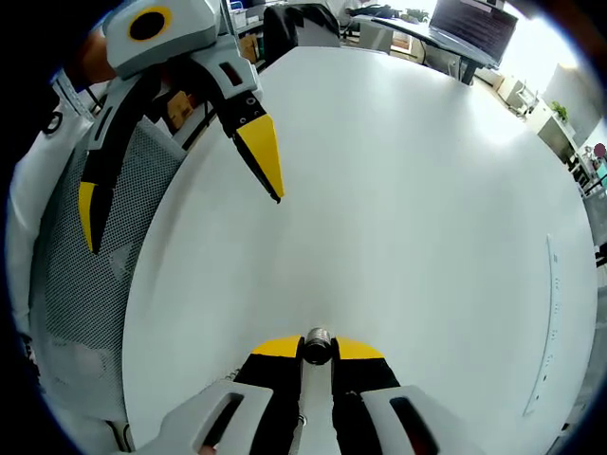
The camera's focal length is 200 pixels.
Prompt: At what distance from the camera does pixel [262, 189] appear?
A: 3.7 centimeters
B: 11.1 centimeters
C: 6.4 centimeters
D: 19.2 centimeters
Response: D

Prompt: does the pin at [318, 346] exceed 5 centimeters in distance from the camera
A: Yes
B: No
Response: A

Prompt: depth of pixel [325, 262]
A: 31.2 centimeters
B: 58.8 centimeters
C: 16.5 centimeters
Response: C

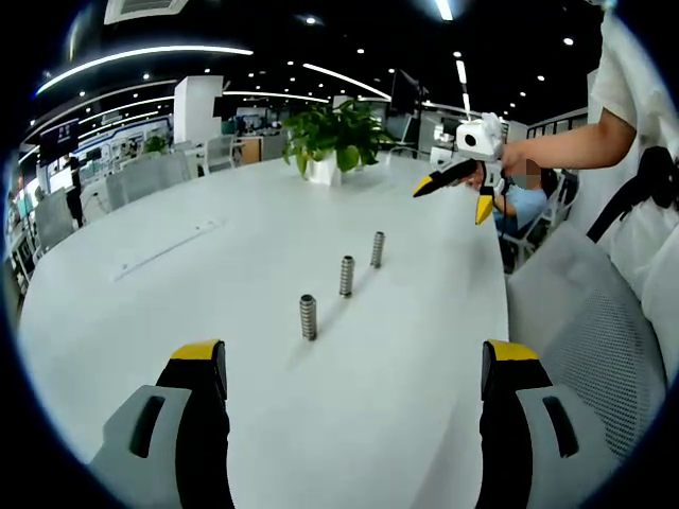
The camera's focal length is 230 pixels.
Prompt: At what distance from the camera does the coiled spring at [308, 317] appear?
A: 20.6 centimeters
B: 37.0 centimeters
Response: A

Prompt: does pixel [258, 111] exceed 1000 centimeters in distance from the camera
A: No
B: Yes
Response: A

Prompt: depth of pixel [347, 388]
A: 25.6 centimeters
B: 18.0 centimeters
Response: B

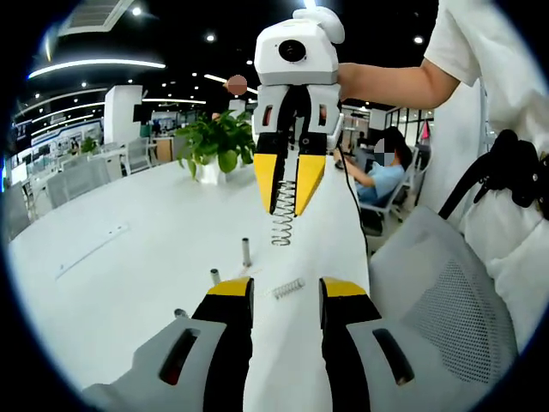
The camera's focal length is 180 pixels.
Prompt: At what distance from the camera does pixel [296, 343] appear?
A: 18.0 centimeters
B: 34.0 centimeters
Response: A

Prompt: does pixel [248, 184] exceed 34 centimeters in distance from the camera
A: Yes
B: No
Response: A

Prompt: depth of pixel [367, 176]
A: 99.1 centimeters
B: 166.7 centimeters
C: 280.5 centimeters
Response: A

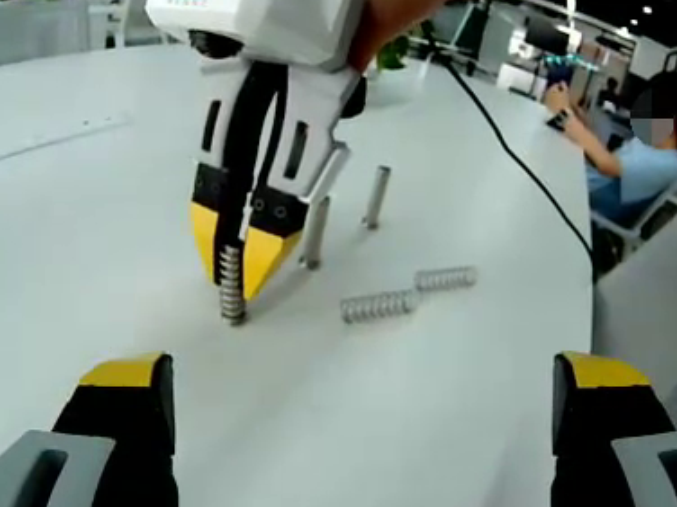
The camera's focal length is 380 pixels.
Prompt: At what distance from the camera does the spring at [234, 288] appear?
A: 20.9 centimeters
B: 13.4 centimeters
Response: A

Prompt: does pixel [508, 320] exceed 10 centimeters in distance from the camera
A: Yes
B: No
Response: A

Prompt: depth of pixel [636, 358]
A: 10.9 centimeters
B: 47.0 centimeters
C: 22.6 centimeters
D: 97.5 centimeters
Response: C

